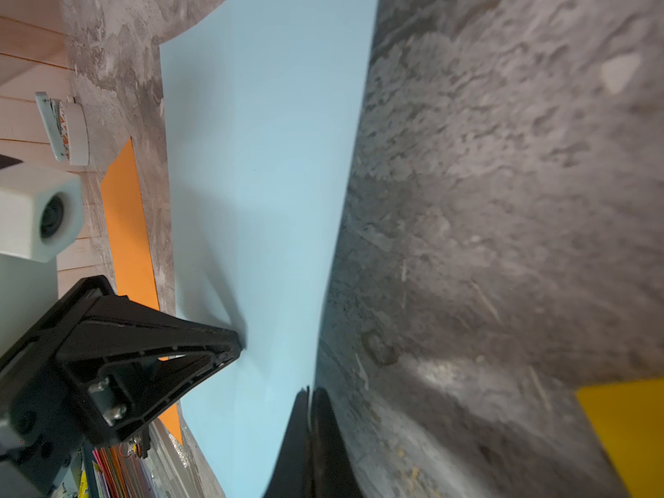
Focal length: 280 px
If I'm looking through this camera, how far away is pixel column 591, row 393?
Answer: 6.4 centimeters
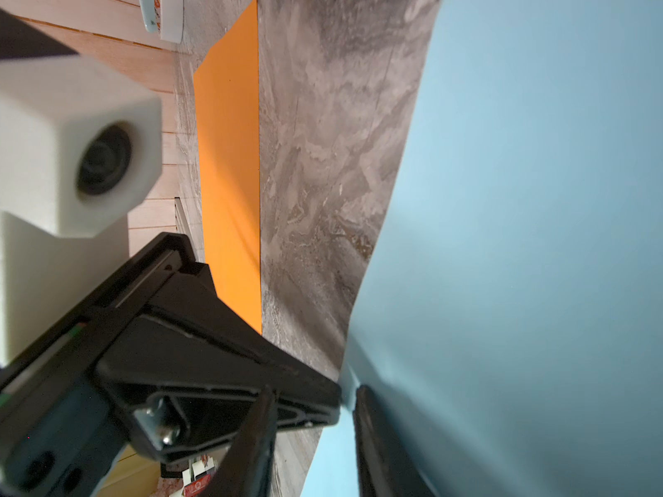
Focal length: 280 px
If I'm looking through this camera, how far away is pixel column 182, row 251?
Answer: 12.5 centimeters
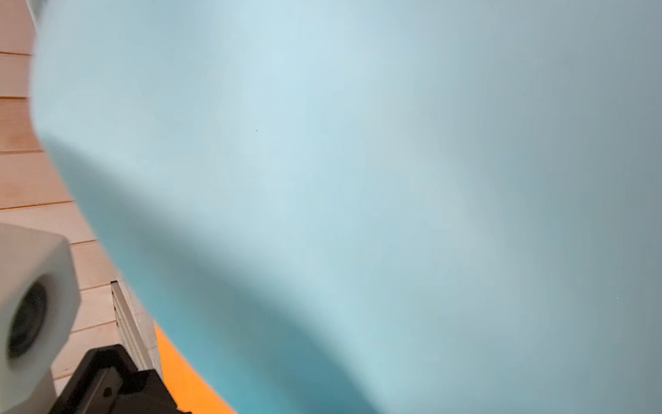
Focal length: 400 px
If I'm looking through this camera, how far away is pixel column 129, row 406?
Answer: 12.6 centimeters
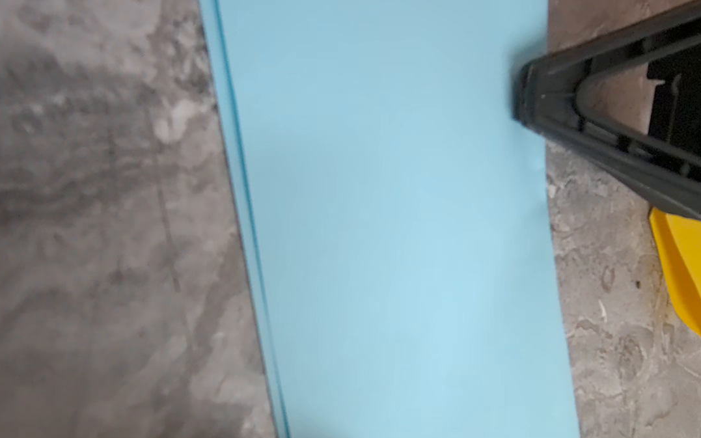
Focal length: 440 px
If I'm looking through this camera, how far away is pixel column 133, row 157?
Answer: 6.6 centimeters
